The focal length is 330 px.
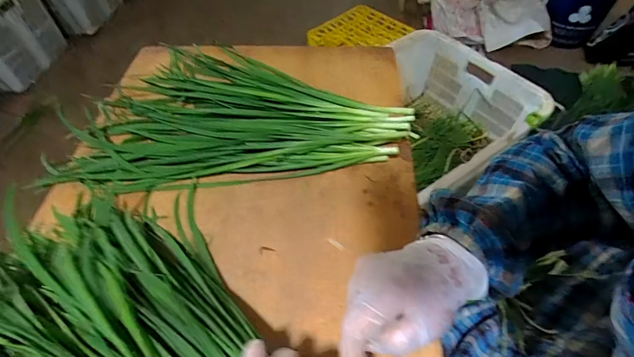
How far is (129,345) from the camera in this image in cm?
23.9

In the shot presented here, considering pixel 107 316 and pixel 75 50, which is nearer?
pixel 107 316

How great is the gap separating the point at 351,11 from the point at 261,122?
3.222 feet

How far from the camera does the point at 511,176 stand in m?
0.306

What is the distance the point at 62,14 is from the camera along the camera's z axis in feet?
4.748

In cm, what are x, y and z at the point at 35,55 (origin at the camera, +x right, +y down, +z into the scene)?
(-117.4, -51.2, 139.2)

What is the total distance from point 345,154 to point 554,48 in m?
1.634

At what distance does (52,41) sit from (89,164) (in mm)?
1456

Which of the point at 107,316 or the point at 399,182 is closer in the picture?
the point at 107,316

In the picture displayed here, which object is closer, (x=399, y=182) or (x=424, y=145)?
(x=399, y=182)

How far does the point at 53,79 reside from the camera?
4.857 ft

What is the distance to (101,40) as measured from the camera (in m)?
1.477

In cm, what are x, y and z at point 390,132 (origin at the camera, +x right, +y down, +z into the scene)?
(9.4, -5.9, 42.7)

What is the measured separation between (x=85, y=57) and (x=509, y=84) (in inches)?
66.60

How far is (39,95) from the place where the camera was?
1.353 meters

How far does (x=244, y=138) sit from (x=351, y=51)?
260 mm

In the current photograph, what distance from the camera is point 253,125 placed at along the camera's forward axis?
436mm

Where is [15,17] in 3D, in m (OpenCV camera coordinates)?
(-1.151, -0.614, 1.276)

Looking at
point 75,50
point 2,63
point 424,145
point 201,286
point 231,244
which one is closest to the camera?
point 201,286

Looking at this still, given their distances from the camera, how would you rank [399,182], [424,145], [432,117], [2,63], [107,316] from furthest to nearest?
1. [2,63]
2. [432,117]
3. [424,145]
4. [399,182]
5. [107,316]

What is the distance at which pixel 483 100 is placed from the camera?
1004 mm

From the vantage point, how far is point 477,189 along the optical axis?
1.053 ft

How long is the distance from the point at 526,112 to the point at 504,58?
641 mm
